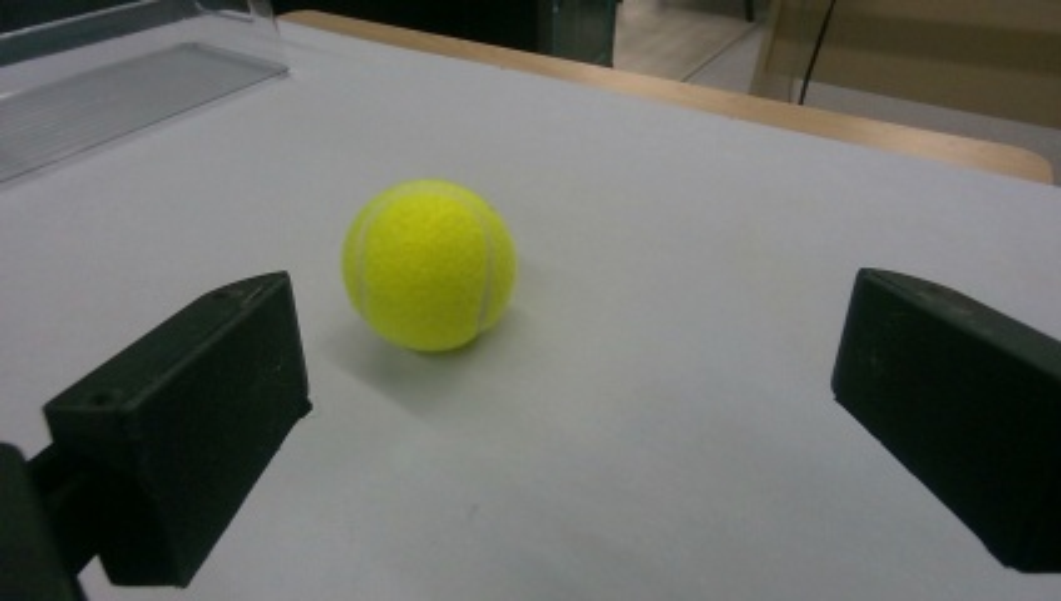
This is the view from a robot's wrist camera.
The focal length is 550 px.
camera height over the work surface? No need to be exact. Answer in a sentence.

It's 166 millimeters up.

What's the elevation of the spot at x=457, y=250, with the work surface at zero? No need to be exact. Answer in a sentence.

It's 54 millimeters up.

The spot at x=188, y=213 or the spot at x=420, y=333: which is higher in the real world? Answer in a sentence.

The spot at x=420, y=333 is higher.

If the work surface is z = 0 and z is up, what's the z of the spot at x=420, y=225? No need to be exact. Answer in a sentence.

Its height is 61 millimeters.

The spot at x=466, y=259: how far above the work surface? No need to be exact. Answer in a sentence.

Its height is 51 millimeters.

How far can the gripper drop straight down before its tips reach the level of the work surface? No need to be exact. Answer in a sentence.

I'd estimate 86 millimeters.

